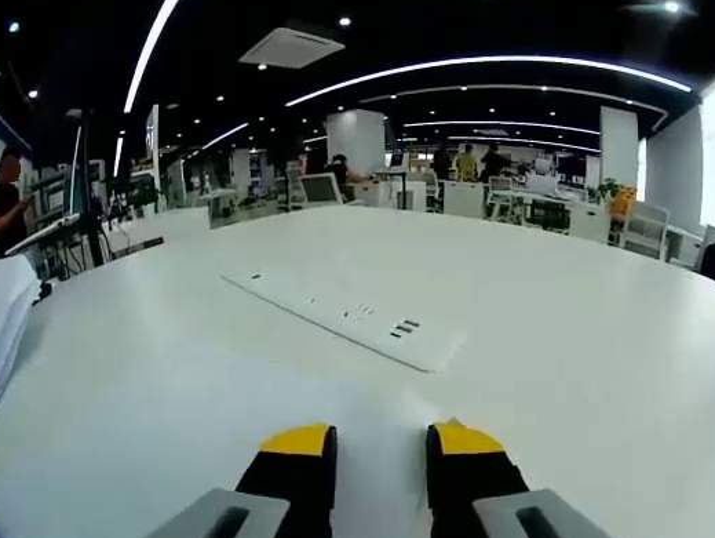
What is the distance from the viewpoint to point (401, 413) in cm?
12.9

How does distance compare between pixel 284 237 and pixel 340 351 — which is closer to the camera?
pixel 340 351

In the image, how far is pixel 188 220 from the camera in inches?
73.13

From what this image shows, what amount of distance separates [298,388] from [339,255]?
10.44 inches

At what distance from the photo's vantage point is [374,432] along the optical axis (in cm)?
11.9

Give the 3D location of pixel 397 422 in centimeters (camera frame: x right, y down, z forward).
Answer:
(1.8, 7.3, 12.4)

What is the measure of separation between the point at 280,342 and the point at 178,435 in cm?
10.0

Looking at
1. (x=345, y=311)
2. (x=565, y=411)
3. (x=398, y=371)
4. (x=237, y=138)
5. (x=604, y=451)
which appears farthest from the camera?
(x=237, y=138)

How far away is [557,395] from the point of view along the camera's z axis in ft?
0.404

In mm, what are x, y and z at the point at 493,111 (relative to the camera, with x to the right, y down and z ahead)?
(2600, -3217, 4680)

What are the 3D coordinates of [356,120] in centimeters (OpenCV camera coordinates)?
(-7.6, -302.5, 536.4)

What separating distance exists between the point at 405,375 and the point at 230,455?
106 millimetres

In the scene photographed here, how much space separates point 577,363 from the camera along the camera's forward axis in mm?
145

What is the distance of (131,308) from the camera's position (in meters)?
0.267

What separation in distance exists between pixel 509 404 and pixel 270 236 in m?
0.521

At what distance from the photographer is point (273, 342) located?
0.198 meters

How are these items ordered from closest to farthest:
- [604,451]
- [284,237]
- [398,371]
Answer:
1. [604,451]
2. [398,371]
3. [284,237]

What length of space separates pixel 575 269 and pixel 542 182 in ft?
10.634

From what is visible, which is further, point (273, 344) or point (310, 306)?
point (310, 306)

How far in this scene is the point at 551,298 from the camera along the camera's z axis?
24.2 cm

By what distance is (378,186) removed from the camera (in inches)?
133.77

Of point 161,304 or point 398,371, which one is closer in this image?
point 398,371

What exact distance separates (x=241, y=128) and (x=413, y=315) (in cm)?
567.0
